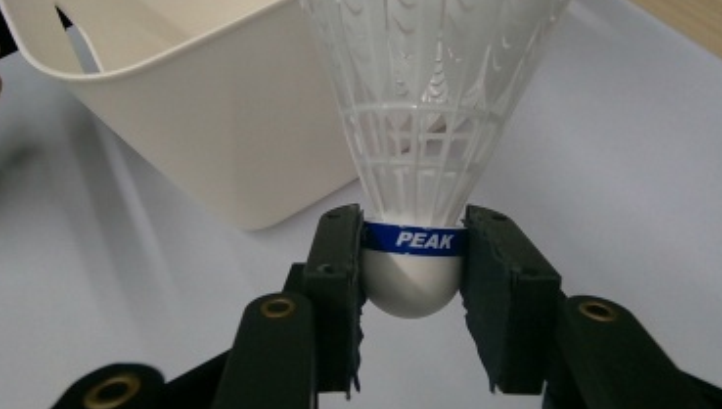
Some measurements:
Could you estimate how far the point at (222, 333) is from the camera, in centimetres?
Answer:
24.6
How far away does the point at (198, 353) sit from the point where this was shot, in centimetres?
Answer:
24.3
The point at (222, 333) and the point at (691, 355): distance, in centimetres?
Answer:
24.7
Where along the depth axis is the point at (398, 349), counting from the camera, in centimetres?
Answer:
22.8
